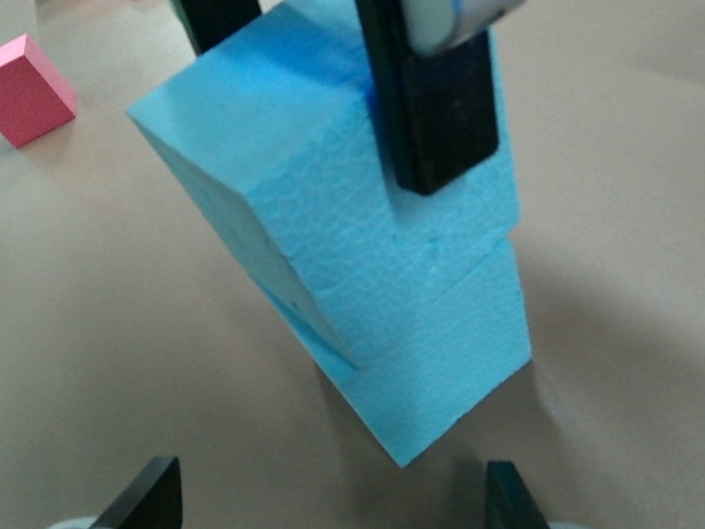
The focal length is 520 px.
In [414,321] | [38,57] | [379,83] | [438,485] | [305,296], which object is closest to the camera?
[379,83]

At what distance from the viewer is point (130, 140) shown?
0.402 metres

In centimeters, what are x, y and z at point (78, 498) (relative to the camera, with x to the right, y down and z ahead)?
(-10.7, 9.2, 20.3)

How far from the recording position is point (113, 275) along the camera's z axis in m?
0.294

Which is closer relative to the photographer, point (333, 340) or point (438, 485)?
point (333, 340)

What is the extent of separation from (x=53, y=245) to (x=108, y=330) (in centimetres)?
11.2

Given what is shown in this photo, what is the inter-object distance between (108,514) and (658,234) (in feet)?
0.651

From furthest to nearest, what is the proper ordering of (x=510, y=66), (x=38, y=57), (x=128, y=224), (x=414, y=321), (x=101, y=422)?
(x=38, y=57) → (x=128, y=224) → (x=510, y=66) → (x=101, y=422) → (x=414, y=321)

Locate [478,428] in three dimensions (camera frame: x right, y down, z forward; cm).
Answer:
(4.1, 5.4, 16.6)

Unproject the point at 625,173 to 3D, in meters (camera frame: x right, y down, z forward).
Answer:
(0.116, -0.038, 0.216)

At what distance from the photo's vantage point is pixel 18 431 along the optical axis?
0.784ft

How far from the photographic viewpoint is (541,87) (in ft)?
0.903

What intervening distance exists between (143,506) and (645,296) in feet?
0.552

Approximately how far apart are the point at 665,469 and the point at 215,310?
0.189m

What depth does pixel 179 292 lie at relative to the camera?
26.5 centimetres

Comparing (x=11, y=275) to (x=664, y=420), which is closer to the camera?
(x=664, y=420)

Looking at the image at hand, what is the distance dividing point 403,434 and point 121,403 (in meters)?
0.138

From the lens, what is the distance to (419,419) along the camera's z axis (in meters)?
0.157

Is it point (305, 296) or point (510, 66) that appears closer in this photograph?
point (305, 296)

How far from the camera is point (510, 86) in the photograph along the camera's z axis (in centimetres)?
28.6

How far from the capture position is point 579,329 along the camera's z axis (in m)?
0.177

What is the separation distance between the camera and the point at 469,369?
15.7 cm

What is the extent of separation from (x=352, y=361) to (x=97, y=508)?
14.0 cm
